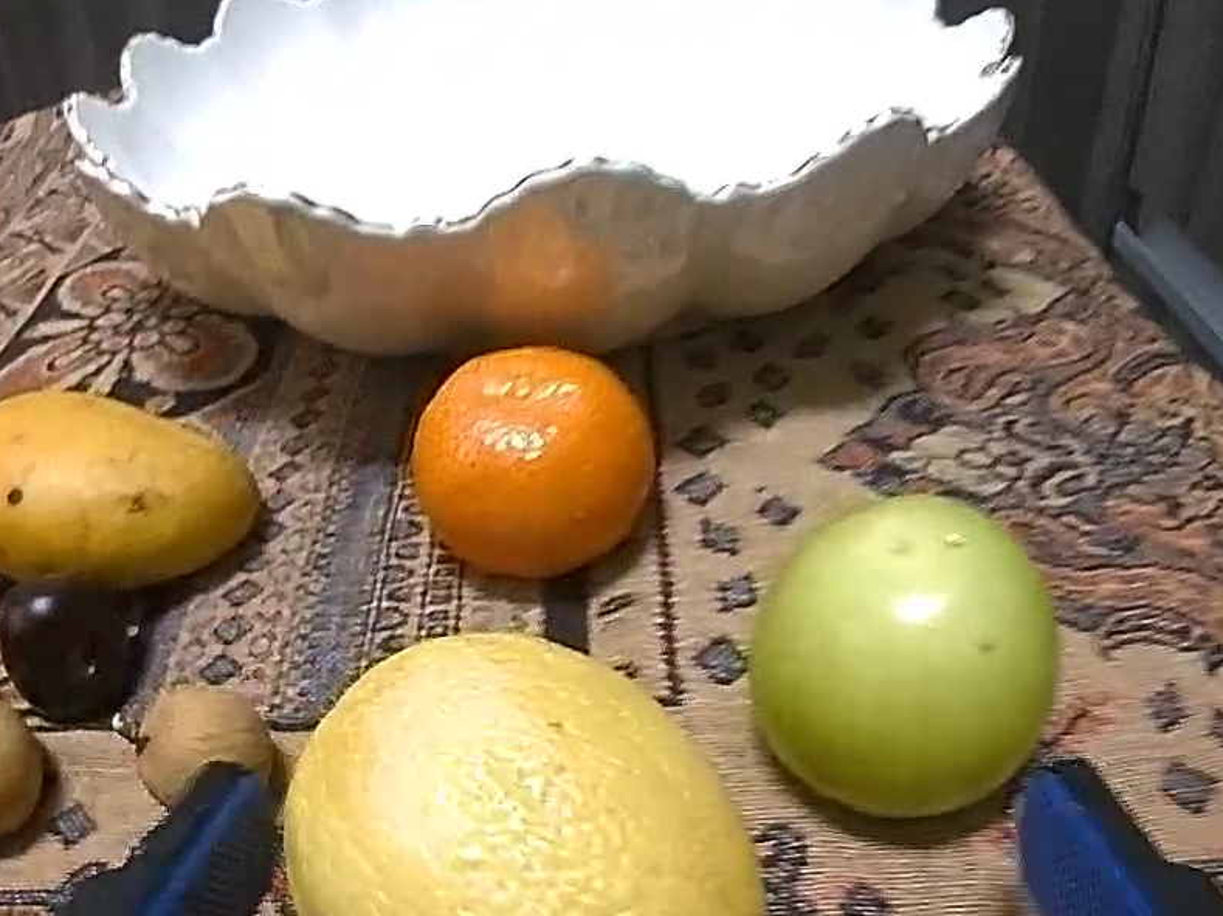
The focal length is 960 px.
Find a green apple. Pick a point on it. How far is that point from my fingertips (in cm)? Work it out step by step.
Where the fingertips would meet: pixel (653, 758), depth ~ 12.9 cm
Green apple: pixel (902, 651), depth ~ 12.2 cm
Forward = object depth - fingertip depth = 12.2 - 12.9 = -0.7 cm
Right of the fingertips ~ 3.3 cm
Down from the fingertips ~ -1.6 cm
Straight-line distance = sqrt(forward**2 + right**2 + down**2) = sqrt((-0.7)**2 + 3.3**2 + (-1.6)**2) = 3.7 cm
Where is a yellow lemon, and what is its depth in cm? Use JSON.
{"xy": [521, 860], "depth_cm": 9.0}
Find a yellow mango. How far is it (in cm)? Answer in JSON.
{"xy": [98, 487], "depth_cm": 16.0}
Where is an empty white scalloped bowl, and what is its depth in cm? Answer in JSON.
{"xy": [261, 219], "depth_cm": 16.3}
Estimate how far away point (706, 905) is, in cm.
9.3
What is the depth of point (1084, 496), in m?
0.19
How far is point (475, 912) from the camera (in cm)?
8.8
